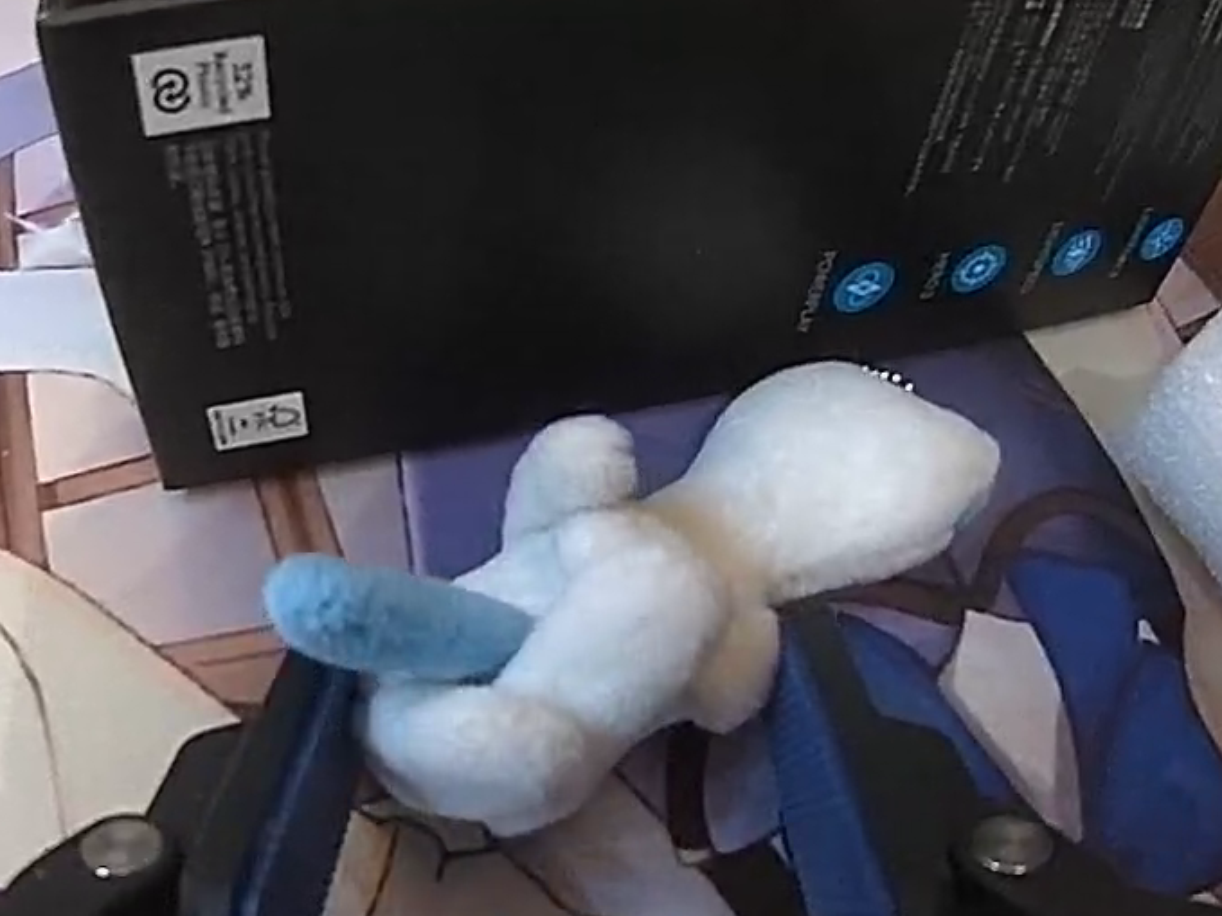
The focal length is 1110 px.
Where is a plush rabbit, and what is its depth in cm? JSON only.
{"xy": [670, 576], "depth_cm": 10.6}
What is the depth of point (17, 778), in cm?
11.7
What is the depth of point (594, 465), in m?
0.119
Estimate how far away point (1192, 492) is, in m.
0.133
